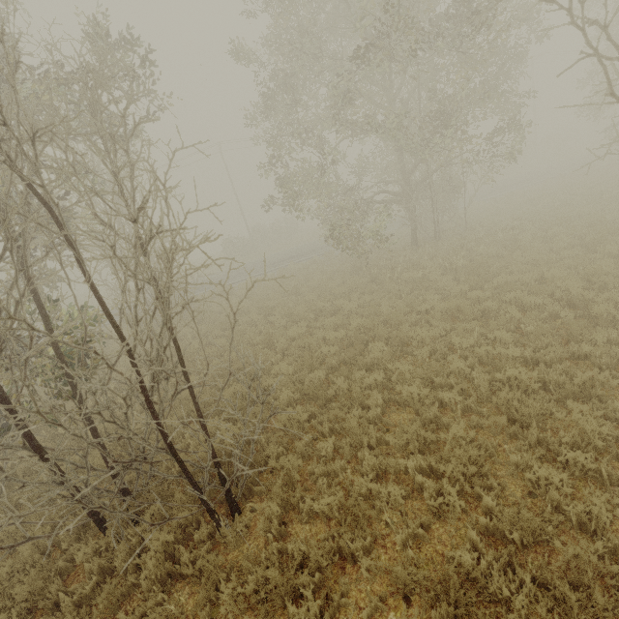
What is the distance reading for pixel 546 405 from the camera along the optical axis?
5375 mm

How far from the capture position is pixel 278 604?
4035 mm

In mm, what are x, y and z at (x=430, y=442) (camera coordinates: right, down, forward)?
(2146, 2352, 5473)

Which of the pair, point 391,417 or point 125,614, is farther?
point 391,417

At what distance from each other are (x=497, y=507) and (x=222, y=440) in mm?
5354

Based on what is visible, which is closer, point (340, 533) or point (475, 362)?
point (340, 533)

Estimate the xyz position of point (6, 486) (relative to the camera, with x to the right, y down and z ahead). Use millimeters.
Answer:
(-7593, 4420, 7750)

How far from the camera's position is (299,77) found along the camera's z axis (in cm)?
1476

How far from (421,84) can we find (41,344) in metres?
18.1

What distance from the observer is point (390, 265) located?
15430mm

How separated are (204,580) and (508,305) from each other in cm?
903

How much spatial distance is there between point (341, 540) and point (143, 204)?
5.07 m

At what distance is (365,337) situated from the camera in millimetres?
9344

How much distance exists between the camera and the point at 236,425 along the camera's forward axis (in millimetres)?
7398

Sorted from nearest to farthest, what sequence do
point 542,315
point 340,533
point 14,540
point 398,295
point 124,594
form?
point 340,533
point 124,594
point 14,540
point 542,315
point 398,295

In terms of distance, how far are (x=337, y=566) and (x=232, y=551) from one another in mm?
1625

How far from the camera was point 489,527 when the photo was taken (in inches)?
159

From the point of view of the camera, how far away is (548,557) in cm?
371

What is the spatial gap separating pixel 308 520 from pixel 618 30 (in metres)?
30.3

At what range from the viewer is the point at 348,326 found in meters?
10.5

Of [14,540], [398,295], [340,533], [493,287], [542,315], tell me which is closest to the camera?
[340,533]

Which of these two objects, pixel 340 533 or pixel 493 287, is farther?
pixel 493 287

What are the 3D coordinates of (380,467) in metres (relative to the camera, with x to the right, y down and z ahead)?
(1.23, 2.73, 5.34)
